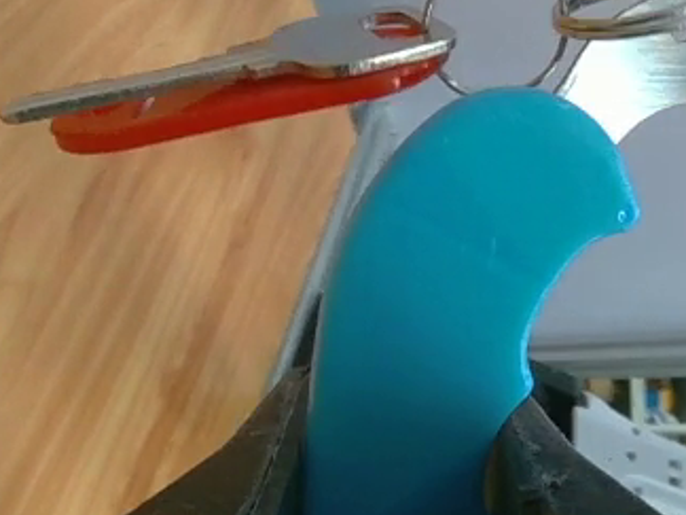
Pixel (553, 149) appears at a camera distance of 10.2 cm.
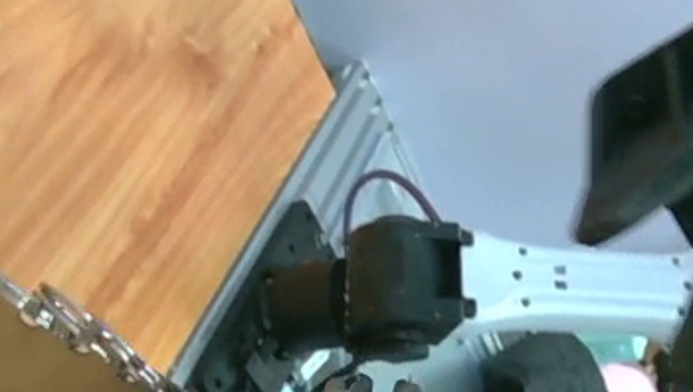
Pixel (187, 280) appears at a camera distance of 55.0 cm.
